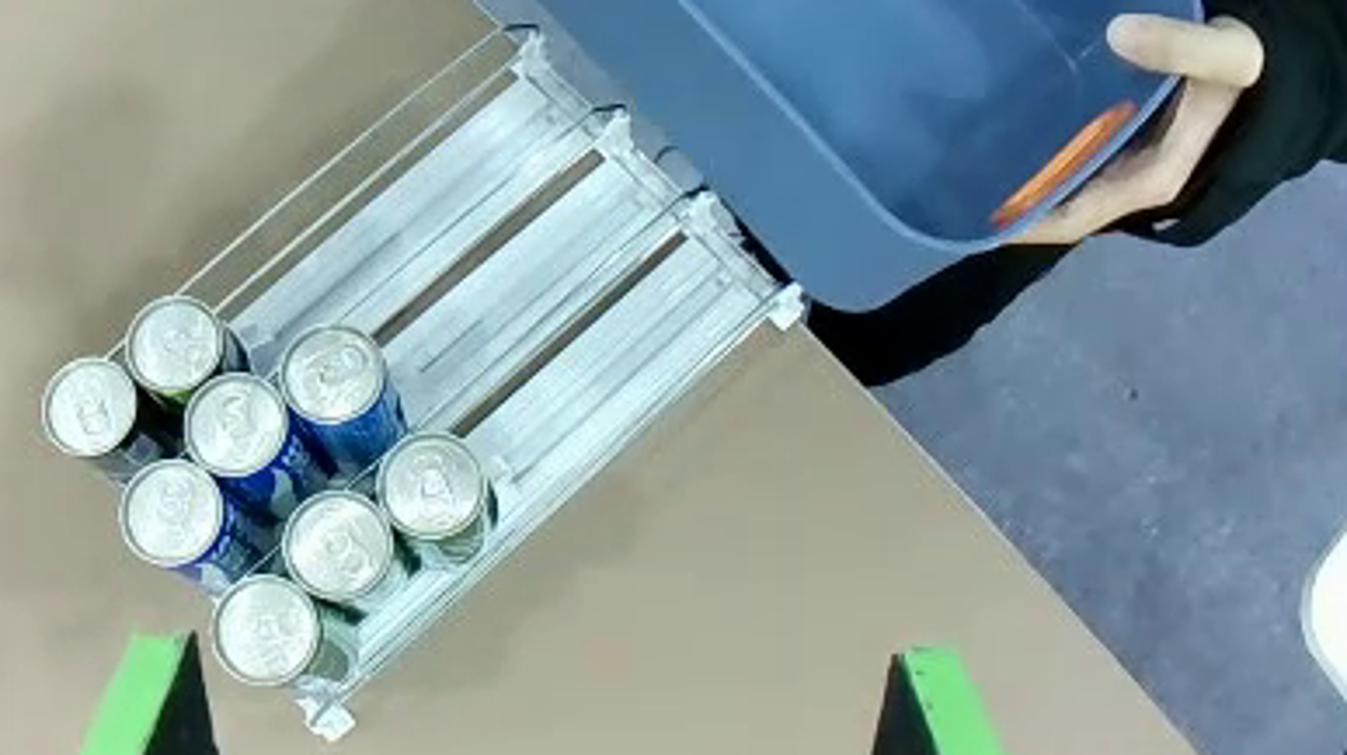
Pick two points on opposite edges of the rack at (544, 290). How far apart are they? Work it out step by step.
True size ≈ 25.9 cm
Edges: (277, 206), (554, 509)
Size in pixels = √((554 − 277)² + (509 − 206)²) = 411 px
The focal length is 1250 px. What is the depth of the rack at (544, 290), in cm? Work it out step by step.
Distance = focal length × true size ÷ size in pixels = 1250 × 25.9 ÷ 411 = 78.8 cm
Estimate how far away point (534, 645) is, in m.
0.699
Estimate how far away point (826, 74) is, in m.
0.540
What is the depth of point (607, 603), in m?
0.705
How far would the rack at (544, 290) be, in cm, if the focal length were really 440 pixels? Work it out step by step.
Distance = focal length × true size ÷ size in pixels = 440 × 25.9 ÷ 411 = 27.7 cm
